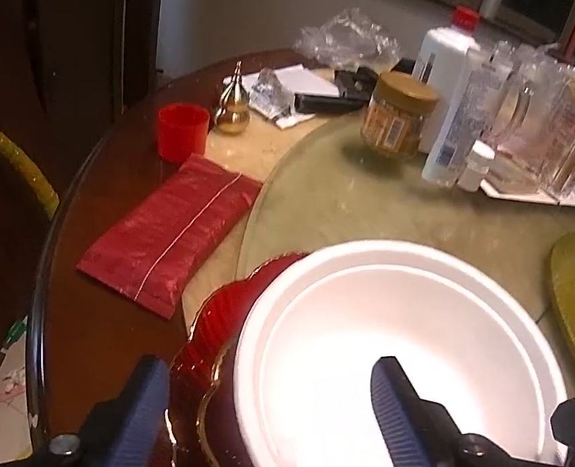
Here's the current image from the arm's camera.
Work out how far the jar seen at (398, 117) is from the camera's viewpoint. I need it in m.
0.415 m or so.
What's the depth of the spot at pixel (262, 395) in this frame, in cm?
The camera is 14.4 cm from the spot at pixel (262, 395).
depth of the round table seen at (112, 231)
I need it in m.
Its depth is about 0.303 m.
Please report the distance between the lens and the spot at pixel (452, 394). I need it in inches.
It's 7.3 in away.
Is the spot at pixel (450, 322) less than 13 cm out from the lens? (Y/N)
N
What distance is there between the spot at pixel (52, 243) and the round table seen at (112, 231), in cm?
That's roughly 5.9 cm.
